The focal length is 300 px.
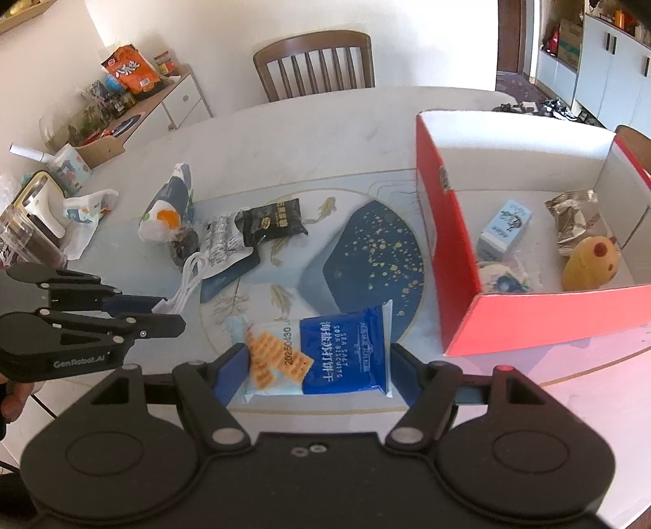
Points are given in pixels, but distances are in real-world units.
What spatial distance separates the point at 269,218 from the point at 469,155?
235 millimetres

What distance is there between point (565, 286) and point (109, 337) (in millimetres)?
380

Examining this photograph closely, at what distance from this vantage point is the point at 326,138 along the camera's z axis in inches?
17.65

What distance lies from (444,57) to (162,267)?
1.265m

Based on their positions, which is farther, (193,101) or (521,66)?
(521,66)

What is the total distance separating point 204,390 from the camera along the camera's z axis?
0.074 m

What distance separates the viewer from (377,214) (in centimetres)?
33.8

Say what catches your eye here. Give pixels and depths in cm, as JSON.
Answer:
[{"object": "red box", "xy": [529, 322], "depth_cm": 17.1}, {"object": "blue biscuit packet", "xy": [326, 358], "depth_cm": 13.3}]

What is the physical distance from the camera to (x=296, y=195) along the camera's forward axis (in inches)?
15.13

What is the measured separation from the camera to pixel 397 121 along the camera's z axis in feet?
1.452

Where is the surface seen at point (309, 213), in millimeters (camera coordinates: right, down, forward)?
(-12, -78, 360)

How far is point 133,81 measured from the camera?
810 millimetres

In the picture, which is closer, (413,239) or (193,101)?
(413,239)

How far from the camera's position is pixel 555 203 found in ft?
0.823

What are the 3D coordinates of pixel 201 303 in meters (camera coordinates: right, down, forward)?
(-0.131, 0.028, 0.320)

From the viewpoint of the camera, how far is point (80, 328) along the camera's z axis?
0.140 m

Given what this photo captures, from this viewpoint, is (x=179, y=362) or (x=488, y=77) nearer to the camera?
(x=179, y=362)

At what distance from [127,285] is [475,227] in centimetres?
45.0
